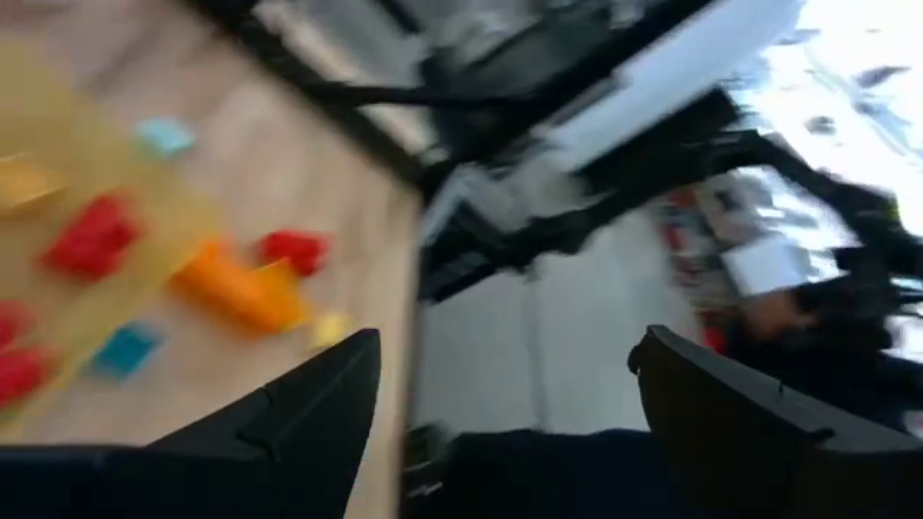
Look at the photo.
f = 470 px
Query: Please report the distance between the fingertips and the small blue block at pixel (162, 130). Report lengths in centimetres.
Result: approximately 43.5 cm
Query: How far should the hand move laterally to line up with the yellow tray at pixel (55, 129), in centimetres?
Result: left: 34.2 cm
Query: Determine the axial distance between the fingertips and the yellow tray at pixel (55, 129). Report lengths in centimetres.
Result: approximately 29.1 cm
Query: Looking at the wrist camera feed, what's the up/down separation between the yellow tray at pixel (55, 129) and the gripper's pointing line, in centimetres?
Result: up: 3.1 cm
